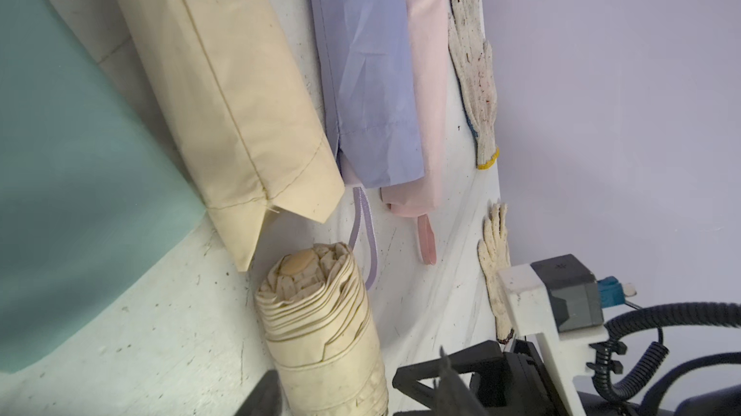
Up-down offset from the TCP line to the white glove at pixel x=471, y=49, per the wrist camera? up: 6.7 centimeters
Sideways, where's the white glove at pixel x=471, y=49 compared to the fingertips? right: 13.6 centimeters
How far is the white glove at pixel x=471, y=49 in front of your fingers, counting only the gripper's forward direction? 39.9 centimeters
